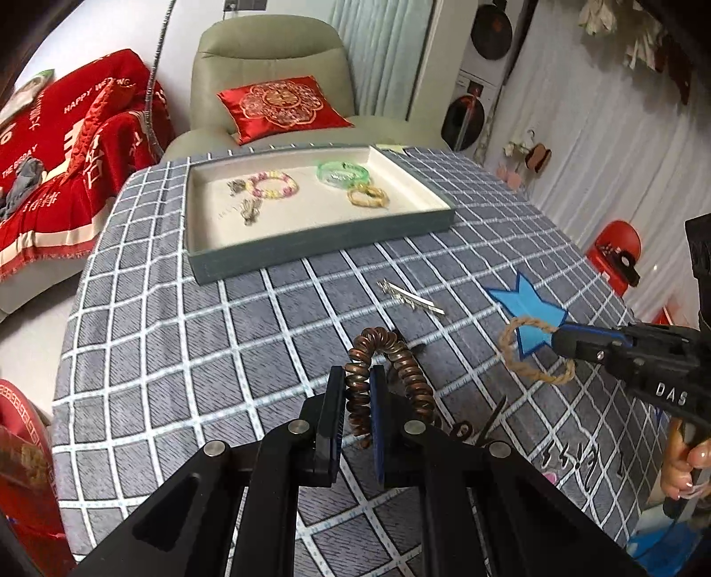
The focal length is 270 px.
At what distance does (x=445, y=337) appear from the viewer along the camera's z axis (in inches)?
8.47

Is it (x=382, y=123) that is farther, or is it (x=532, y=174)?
(x=532, y=174)

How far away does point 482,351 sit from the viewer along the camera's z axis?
212 millimetres

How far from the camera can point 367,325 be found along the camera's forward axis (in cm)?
21.1

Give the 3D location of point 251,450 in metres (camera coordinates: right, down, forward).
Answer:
(-0.033, 0.045, 0.071)

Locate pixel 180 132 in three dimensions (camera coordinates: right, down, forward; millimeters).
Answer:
(-1020, -982, 1088)

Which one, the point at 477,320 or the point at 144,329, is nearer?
the point at 144,329

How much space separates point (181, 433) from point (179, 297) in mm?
115

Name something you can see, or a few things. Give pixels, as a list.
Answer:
- coiled copper-brown bracelet (401, 359)

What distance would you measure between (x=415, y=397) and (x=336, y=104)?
4.477 ft

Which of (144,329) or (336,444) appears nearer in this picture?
(336,444)

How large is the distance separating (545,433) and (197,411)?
0.849 ft

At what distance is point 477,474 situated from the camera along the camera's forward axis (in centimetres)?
6.2

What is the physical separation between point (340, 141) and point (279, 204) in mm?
586

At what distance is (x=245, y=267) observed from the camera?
21.8cm

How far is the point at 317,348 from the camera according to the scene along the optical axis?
19.1cm

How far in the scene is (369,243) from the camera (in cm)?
27.3

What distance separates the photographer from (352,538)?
0.11 m
